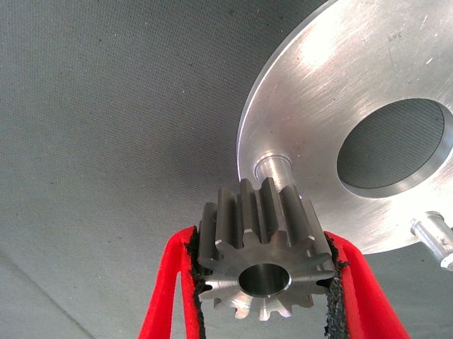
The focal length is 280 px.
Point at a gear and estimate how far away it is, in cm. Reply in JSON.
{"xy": [265, 253], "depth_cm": 7.5}
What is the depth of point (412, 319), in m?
0.215
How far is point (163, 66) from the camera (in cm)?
9.9
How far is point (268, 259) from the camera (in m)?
0.076
